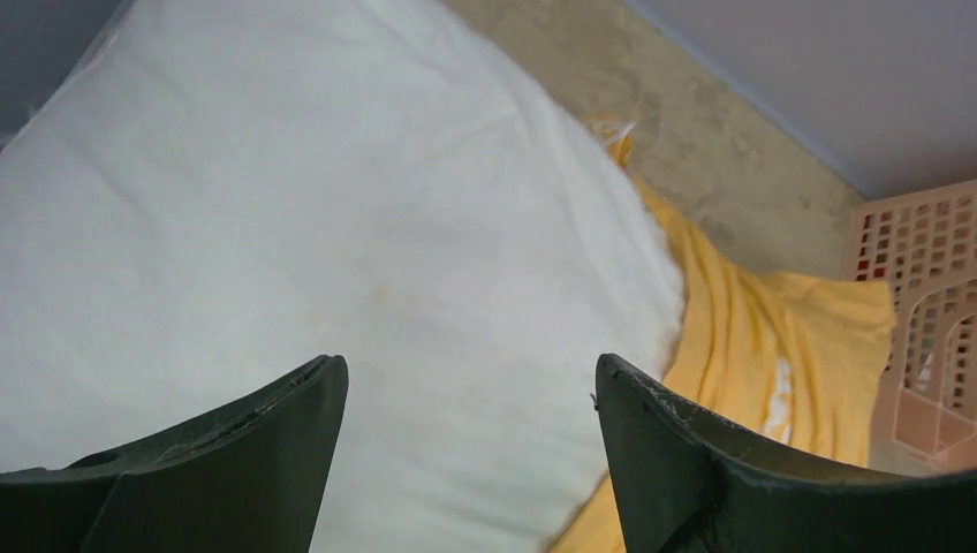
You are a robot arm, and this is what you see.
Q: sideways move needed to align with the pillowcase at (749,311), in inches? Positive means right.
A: +7.3
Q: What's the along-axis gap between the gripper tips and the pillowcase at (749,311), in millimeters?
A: 134
